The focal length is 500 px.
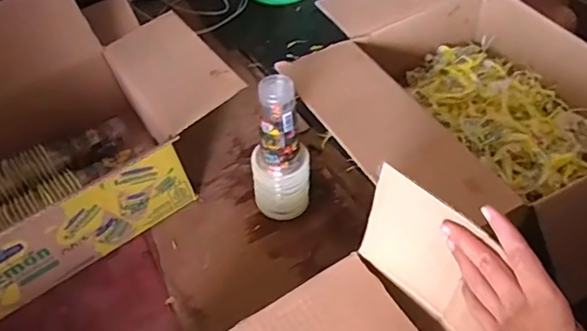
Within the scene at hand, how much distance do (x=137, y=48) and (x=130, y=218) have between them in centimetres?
23.5

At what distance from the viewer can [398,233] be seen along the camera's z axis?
450 millimetres

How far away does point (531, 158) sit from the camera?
63.2cm

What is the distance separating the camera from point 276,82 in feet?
1.853

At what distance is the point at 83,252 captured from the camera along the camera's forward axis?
650 mm

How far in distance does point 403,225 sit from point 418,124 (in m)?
0.163

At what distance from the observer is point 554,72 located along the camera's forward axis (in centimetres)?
71.1

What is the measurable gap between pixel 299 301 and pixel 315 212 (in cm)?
22.6

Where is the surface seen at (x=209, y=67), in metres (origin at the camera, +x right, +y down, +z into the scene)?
(-0.114, -0.133, 0.680)

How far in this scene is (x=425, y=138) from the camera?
1.799 ft

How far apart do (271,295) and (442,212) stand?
295mm

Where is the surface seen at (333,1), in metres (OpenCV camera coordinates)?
(0.062, -0.253, 0.773)

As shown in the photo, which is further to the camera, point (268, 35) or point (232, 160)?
point (268, 35)

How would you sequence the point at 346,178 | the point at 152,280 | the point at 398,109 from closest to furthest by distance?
the point at 398,109
the point at 152,280
the point at 346,178

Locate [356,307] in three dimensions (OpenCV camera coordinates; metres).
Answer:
(0.058, 0.131, 0.462)

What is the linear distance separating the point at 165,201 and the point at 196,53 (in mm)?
210

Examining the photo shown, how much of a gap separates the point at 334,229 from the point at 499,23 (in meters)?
0.406

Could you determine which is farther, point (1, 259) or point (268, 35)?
point (268, 35)

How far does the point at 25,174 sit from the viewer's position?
711mm

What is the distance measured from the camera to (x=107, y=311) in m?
0.634

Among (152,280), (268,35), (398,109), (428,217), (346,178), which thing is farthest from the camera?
(268,35)

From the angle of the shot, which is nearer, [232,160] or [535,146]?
[535,146]

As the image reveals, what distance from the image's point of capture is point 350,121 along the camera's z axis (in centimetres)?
57.7
